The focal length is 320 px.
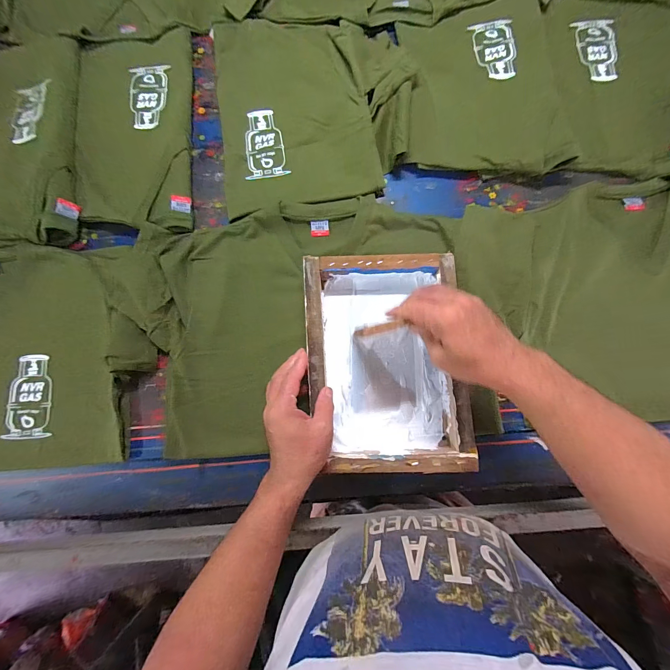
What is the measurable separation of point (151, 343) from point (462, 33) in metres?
0.76

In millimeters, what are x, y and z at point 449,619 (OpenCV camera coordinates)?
(91, 226, 255)

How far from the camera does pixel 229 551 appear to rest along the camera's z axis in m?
0.35

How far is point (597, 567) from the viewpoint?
18.21 inches

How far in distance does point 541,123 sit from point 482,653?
0.68 m

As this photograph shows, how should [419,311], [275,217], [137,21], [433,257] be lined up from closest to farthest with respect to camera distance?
[419,311] < [433,257] < [275,217] < [137,21]

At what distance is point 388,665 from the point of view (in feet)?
0.74

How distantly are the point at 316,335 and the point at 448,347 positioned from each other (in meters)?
0.19

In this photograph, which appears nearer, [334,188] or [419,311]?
[419,311]

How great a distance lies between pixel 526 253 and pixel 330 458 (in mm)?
422

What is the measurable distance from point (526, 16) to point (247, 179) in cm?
56.6

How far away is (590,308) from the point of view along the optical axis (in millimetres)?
509

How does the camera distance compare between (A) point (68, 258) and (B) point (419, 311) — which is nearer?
(B) point (419, 311)

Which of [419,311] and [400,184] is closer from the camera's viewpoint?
[419,311]

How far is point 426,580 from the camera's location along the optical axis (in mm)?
294

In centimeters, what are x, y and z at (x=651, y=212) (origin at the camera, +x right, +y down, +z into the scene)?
(50.5, -19.5, 51.3)

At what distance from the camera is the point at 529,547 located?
53.5 cm

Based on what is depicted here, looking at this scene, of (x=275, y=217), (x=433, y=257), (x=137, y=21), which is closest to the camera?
(x=433, y=257)

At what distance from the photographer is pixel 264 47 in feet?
1.86

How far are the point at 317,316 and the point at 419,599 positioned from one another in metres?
0.33

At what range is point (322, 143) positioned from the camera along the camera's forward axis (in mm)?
536

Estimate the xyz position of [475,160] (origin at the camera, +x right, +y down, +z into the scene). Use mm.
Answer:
(230, -286, 526)

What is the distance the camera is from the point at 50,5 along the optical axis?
593 mm
